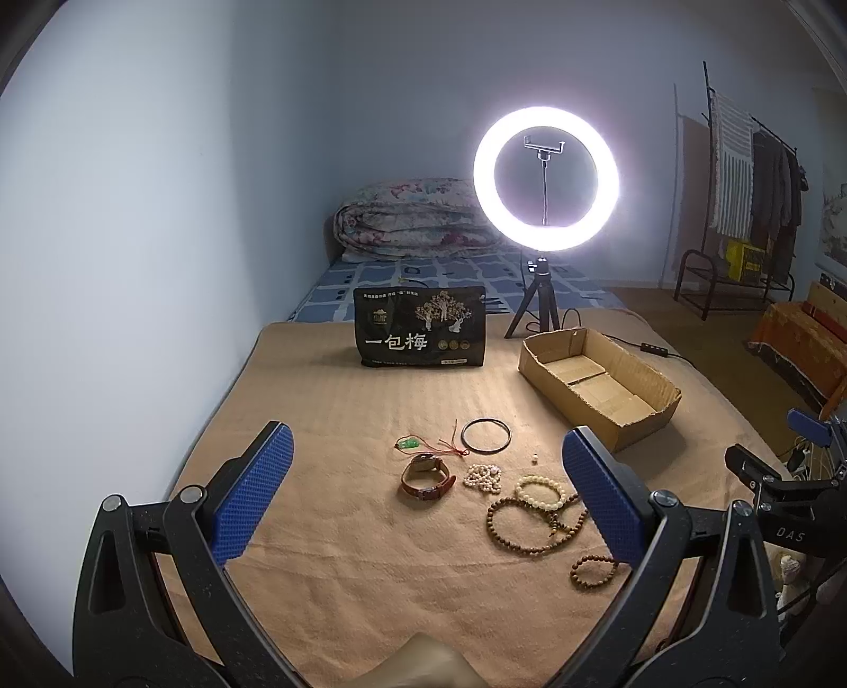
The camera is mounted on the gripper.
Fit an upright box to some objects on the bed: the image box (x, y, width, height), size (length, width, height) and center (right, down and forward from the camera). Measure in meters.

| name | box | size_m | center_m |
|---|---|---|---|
| brown leather watch | [401, 453, 55, 48] | [0.059, 0.055, 0.020] | [0.004, 0.160, 0.366] |

